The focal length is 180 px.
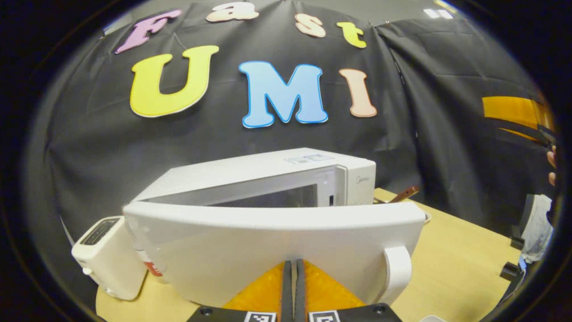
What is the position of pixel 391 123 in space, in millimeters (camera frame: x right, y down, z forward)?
(599, -263, 899)

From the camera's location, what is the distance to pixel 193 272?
5.85 inches

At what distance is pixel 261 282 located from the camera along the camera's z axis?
96 mm

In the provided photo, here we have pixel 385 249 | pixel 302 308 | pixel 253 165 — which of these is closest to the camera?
pixel 302 308

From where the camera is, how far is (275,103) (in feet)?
2.164

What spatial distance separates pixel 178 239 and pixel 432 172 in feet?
3.850

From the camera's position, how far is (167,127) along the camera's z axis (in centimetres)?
50.7

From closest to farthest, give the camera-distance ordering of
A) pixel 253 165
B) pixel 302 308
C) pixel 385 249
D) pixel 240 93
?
pixel 302 308, pixel 385 249, pixel 253 165, pixel 240 93

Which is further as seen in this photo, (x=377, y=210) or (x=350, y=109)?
(x=350, y=109)

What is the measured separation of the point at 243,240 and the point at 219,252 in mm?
34

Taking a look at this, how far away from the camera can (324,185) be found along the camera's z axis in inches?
12.78

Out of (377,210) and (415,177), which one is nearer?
(377,210)

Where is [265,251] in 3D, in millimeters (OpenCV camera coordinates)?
(-18, 84, 130)

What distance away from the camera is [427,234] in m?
0.398

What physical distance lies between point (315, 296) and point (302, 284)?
0.014 metres

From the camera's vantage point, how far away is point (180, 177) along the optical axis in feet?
1.042

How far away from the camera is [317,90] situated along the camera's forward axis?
0.730 meters

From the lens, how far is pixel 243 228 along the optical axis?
0.127 meters

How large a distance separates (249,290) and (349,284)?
112 mm

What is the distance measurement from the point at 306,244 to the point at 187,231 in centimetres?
10.6

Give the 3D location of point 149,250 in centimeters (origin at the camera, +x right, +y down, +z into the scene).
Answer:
(-17.3, 11.8, 14.8)

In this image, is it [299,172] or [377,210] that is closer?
[377,210]

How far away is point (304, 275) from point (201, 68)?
0.731 m
